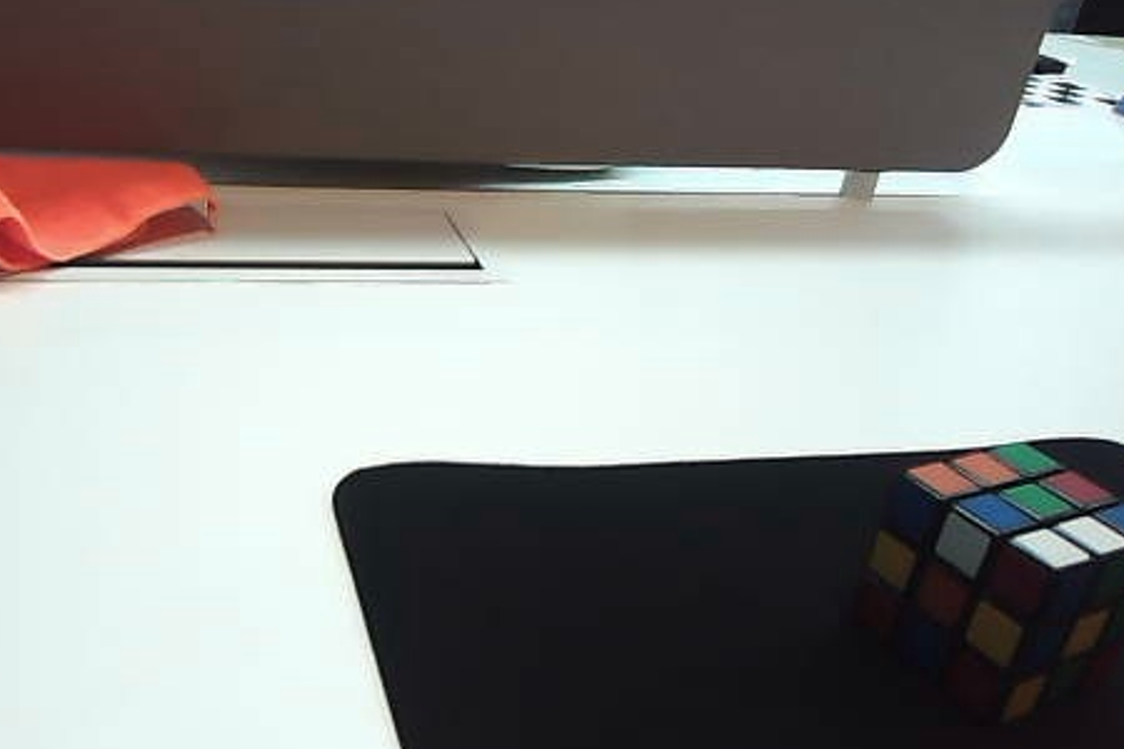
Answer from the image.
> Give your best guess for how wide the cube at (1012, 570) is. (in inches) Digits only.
3.2
